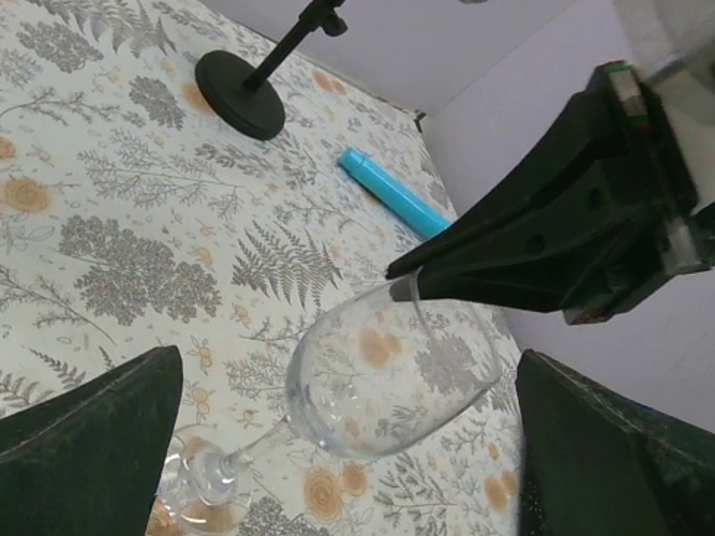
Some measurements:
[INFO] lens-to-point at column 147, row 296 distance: 42 centimeters.
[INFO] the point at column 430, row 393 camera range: 24 centimeters.
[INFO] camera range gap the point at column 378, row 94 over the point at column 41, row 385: 68 centimeters.
